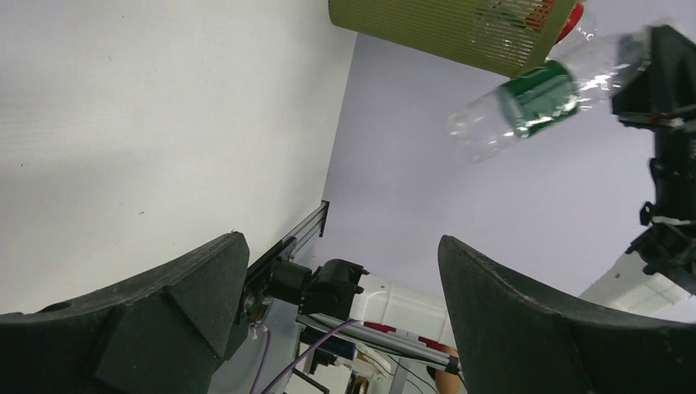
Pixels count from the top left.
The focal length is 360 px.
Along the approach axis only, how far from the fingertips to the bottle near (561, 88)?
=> 22.1 centimetres ahead.
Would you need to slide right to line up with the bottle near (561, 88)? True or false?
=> true
